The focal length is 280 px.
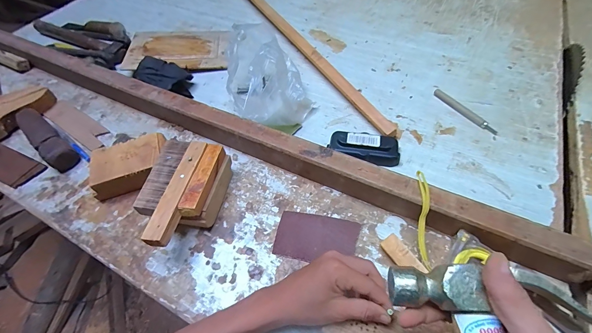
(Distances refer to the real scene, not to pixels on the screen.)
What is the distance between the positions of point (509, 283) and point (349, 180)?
22.2 centimetres

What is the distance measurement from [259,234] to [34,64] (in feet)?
2.23

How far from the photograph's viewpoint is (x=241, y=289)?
13.26 inches

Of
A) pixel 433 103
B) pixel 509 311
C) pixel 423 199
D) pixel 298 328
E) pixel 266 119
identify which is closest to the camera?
pixel 509 311

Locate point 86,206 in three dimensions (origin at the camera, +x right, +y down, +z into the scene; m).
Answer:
(-0.312, 0.060, 0.419)

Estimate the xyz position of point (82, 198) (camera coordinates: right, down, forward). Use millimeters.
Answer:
(-323, 48, 426)

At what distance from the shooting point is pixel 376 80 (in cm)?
56.7

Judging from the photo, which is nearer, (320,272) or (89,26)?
(320,272)

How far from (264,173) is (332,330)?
0.23 m

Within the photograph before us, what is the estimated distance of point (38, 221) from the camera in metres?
1.00

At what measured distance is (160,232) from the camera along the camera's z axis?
32.2cm

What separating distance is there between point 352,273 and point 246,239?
15.4 cm

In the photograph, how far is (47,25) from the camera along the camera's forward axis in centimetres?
73.3

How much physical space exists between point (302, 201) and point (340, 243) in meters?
0.08

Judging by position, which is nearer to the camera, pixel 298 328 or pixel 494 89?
pixel 298 328

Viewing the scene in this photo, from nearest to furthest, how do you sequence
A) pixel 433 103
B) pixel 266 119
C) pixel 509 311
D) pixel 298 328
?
pixel 509 311 → pixel 298 328 → pixel 266 119 → pixel 433 103

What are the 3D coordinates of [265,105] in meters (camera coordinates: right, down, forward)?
(-0.048, -0.096, 0.441)

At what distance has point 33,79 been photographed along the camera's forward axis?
0.63 metres

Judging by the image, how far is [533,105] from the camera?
0.50 meters

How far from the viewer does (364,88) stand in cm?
55.2

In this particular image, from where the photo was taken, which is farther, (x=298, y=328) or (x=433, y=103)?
(x=433, y=103)

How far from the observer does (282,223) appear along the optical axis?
0.38 meters

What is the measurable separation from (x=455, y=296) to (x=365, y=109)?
1.142ft
